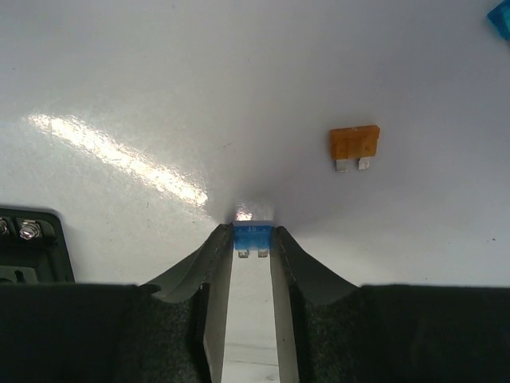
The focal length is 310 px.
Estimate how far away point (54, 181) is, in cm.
14.4
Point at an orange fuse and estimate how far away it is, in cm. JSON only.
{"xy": [351, 143], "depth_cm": 12.9}
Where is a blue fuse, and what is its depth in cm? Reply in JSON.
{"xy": [252, 234], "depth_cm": 14.3}
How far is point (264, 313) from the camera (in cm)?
18.5
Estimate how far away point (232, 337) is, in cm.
19.6
